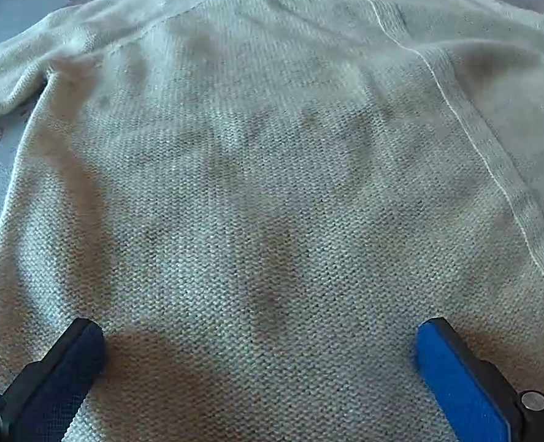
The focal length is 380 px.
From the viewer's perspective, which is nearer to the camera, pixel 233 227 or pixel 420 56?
pixel 233 227

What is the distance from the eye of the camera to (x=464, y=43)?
0.220 m

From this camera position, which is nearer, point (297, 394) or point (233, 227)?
point (297, 394)

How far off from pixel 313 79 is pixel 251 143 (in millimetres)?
59

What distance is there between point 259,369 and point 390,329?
0.041m

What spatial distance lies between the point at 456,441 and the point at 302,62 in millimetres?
191

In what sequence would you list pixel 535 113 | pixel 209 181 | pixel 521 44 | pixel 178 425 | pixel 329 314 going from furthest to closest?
1. pixel 521 44
2. pixel 535 113
3. pixel 209 181
4. pixel 329 314
5. pixel 178 425

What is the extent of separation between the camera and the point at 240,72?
19.0 centimetres

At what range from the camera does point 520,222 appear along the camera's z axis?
13.2 cm

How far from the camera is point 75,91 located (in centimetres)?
18.2

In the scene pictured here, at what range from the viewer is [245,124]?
0.163m

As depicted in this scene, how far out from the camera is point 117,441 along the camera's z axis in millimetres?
86

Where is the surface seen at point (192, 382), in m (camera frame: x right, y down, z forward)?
(-0.022, 0.046, 0.099)

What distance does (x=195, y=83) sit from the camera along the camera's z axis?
0.604 ft

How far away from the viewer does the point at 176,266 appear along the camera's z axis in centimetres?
12.1

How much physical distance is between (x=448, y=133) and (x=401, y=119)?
0.024 m

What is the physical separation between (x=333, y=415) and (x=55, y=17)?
0.351m

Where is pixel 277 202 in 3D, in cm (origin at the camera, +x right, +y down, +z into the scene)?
(0.2, -0.7, 13.7)

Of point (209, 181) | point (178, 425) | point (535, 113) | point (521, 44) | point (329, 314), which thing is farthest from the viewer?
point (521, 44)

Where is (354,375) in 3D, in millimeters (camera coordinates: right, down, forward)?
(24, 44, 100)

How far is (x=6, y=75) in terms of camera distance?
209 mm

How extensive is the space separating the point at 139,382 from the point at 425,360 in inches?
3.25
